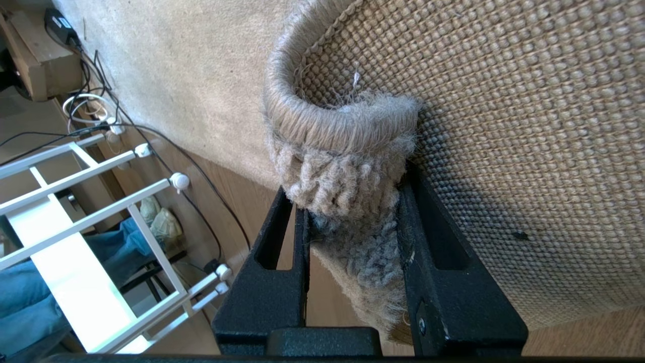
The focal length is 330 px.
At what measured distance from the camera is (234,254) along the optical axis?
1004 millimetres

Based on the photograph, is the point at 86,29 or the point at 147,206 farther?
the point at 147,206

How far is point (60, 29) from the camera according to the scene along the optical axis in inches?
40.83

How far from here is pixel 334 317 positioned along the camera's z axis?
0.728m

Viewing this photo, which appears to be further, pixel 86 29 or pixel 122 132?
pixel 122 132

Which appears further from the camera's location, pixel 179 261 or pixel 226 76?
pixel 179 261

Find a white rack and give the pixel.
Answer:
(75,227)

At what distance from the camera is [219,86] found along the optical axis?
0.514 meters

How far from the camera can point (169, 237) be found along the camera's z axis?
1.379m

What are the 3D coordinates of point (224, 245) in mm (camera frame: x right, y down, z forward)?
(-305, 180, 1014)

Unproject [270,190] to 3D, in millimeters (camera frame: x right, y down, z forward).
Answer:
(-98, 5, 608)

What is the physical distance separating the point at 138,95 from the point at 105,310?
654 mm

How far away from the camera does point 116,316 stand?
1.001m

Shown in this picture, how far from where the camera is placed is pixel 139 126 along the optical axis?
3.407 ft

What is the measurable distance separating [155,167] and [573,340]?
120.7 cm

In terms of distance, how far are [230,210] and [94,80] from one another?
2.575ft

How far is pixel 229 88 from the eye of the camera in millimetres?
496

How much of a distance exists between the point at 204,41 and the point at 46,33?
0.982 metres
